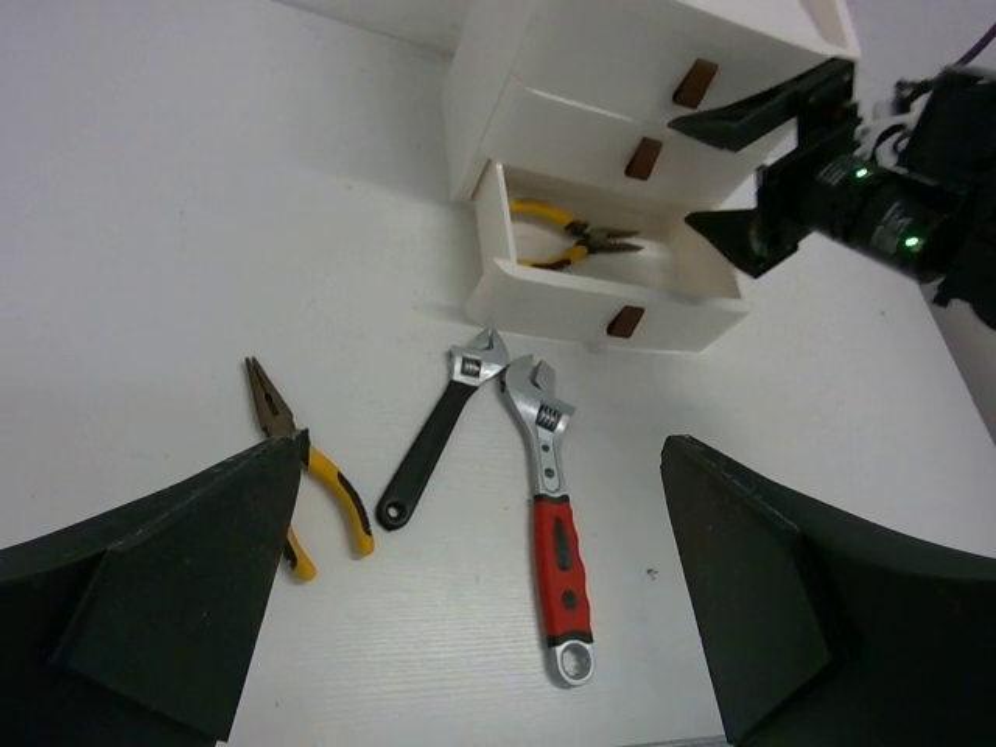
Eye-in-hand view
- In a left-right mirrored copy of the photo, which side of the yellow pliers located at (274,416) is the red-handled wrench located at (526,385) on, left or right?
[A] left [B] right
- [A]
- A point further along the ray from the yellow pliers located at (274,416) past the black-handled wrench located at (475,364) lies on which side of the black-handled wrench located at (475,364), left or right?
[A] right [B] left
- [A]
